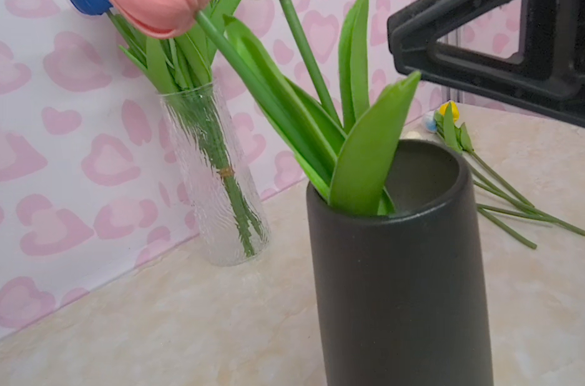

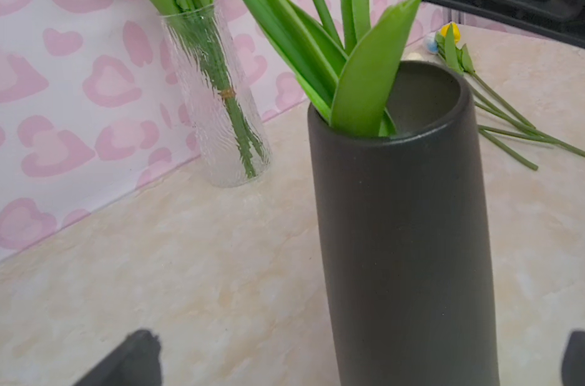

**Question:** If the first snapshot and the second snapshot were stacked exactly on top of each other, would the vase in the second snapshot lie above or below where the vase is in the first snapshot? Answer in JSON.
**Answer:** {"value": "above"}

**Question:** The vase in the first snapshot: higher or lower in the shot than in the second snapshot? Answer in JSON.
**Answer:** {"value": "lower"}

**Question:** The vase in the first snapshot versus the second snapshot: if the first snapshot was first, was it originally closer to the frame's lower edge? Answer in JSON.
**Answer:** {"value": "yes"}

